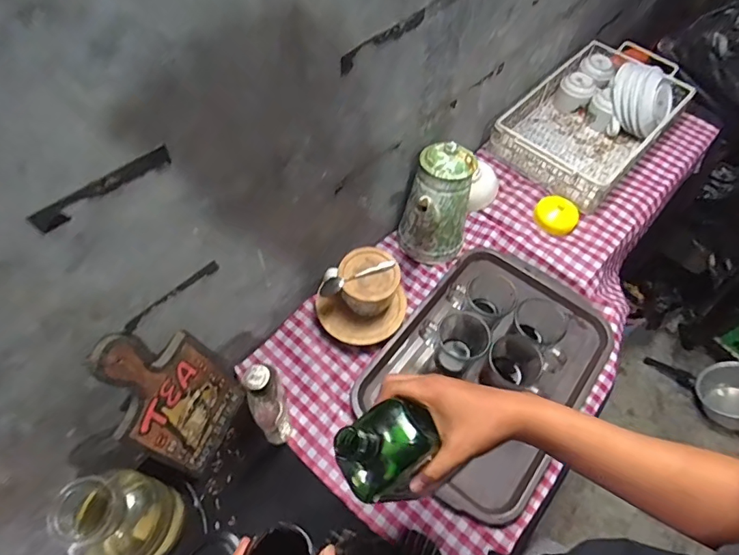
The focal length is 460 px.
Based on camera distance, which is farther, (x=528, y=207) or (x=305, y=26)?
(x=528, y=207)

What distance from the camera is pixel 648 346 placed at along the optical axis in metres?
1.701

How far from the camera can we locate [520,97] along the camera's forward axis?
967 mm

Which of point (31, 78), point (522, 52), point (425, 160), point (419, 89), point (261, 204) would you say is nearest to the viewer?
point (31, 78)

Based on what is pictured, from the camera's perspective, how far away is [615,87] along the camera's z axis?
986 mm

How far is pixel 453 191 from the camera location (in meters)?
0.770

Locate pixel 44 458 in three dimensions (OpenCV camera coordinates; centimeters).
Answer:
(-39.0, 21.6, 54.9)

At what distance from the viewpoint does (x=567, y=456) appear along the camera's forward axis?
421 millimetres

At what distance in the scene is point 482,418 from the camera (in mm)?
421

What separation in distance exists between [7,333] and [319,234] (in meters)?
0.415

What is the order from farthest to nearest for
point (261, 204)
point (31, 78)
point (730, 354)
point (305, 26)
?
point (730, 354), point (261, 204), point (305, 26), point (31, 78)

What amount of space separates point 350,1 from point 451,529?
0.683 m

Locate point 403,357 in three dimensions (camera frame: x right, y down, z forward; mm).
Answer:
(60, 140, 797)

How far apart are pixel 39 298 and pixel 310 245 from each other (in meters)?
0.381

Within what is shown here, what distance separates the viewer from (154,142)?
39.4 cm

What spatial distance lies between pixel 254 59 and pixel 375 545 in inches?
23.77

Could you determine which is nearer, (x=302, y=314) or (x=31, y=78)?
(x=31, y=78)

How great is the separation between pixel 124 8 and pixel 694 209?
4.512 feet

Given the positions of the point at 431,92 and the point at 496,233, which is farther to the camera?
the point at 496,233

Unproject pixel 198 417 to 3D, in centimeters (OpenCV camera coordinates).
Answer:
(-24.0, 19.6, 64.3)

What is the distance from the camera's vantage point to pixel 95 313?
461 mm

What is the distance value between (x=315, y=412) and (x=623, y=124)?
89.4cm

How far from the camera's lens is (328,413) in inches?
28.82
